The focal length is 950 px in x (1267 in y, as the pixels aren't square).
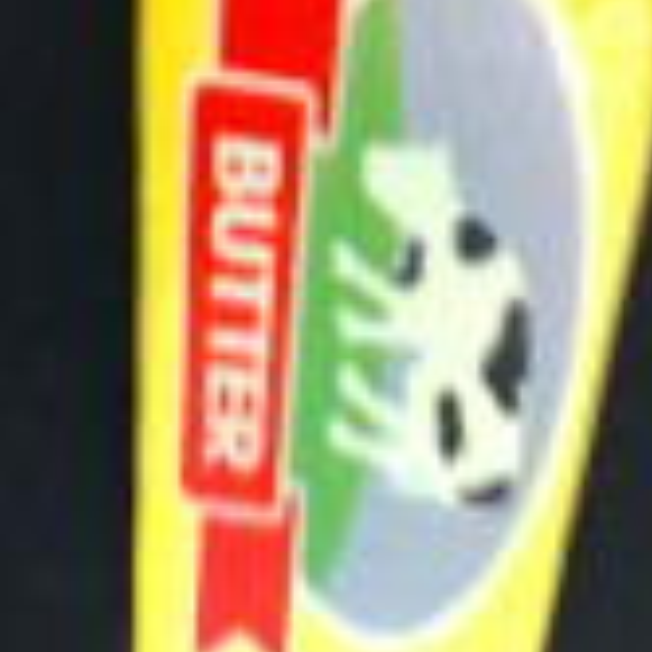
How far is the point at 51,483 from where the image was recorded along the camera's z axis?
0.300 feet

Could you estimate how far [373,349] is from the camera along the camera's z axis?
7.3 centimetres

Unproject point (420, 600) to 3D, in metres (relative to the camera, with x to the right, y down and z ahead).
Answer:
(0.008, 0.018, 0.082)

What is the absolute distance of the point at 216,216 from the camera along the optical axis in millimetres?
71

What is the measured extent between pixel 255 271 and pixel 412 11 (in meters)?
0.018

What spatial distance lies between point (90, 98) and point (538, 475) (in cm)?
4.2

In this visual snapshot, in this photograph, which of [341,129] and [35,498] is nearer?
[341,129]

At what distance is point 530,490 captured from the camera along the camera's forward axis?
0.252 ft

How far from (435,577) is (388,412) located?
0.042ft

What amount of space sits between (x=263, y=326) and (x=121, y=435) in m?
0.023

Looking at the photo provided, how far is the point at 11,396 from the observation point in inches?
3.46

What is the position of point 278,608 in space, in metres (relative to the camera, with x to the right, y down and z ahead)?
(-0.004, 0.019, 0.083)

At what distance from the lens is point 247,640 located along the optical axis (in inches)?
3.33

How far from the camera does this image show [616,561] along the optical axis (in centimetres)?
9.8

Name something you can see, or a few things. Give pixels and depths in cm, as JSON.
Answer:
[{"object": "butter", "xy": [357, 373], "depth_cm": 7.5}]

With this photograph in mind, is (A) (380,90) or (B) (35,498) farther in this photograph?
(B) (35,498)

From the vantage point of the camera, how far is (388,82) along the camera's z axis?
0.216 feet
